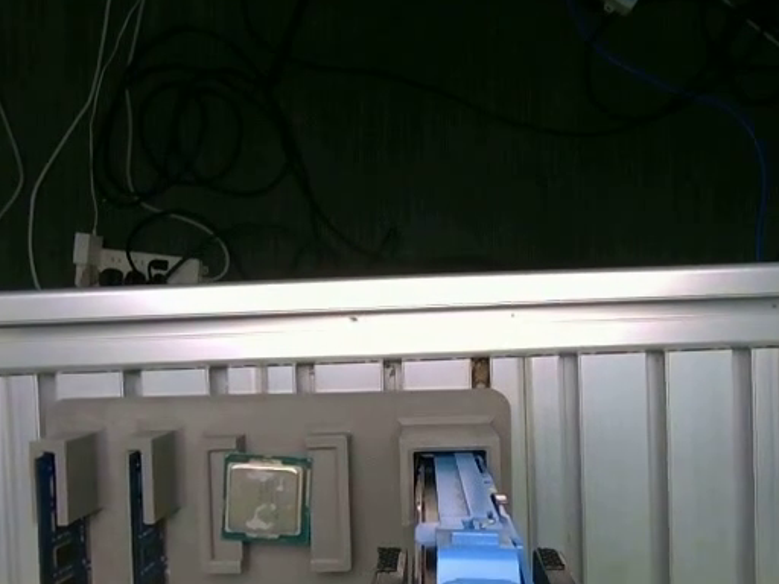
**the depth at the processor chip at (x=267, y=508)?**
About 25.4cm

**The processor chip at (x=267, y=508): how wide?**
About 3.4cm

